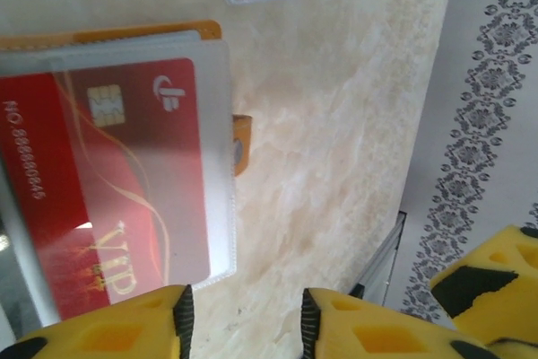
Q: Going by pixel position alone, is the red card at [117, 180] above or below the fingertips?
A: The red card at [117, 180] appears above the fingertips in the frame.
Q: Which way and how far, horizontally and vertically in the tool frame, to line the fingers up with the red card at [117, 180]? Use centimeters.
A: The in-plane displacement from the gripper axis to the red card at [117, 180] amounts to 3.9 centimeters left and 2.4 centimeters up.
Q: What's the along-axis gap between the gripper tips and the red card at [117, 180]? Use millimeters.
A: Close to 25 millimeters.
